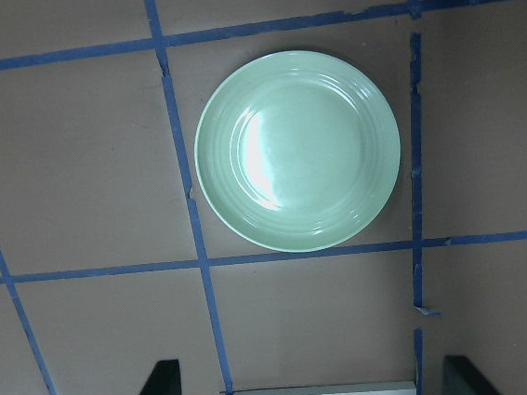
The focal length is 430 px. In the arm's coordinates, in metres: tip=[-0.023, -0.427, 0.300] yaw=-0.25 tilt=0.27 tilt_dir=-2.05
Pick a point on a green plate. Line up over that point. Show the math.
Green plate: at (298, 150)
Spot straight below the gripper: (304, 163)
Error right in the picture ≈ -0.005 m
Error up in the picture ≈ 0.014 m
Picture right, in the arm's axes = (cos(yaw), sin(yaw)) = (cos(-0.25), sin(-0.25)) = (0.969, -0.247)
Picture up, in the arm's axes = (-sin(yaw), cos(yaw)) = (0.247, 0.969)
Move = error right * picture right + error up * picture up = -0.005 * (0.969, -0.247) + 0.014 * (0.247, 0.969) = (-0.001, 0.015) m
Goal = tip + move = (-0.023, -0.427) + (-0.001, 0.015) = (-0.024, -0.412) m
Length of the move = sqrt((-0.001)^2 + 0.015^2) = 0.015 m
Already lined up (within 0.02 m)? 0.015 < 0.02, so yes
